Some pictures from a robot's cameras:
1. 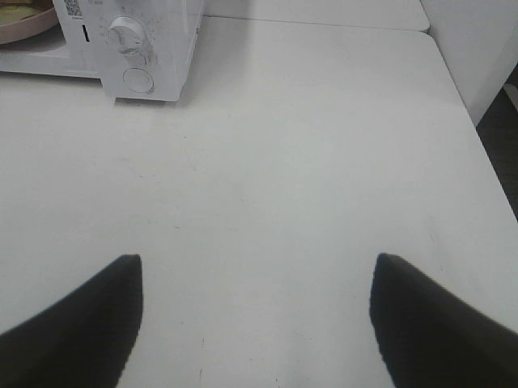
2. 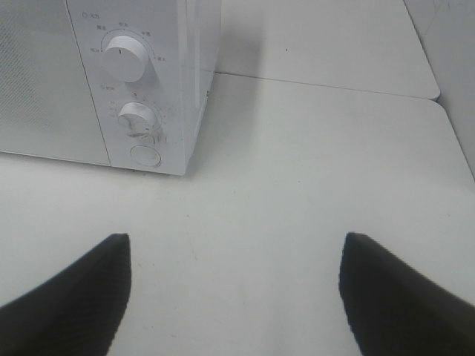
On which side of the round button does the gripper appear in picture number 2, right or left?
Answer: right
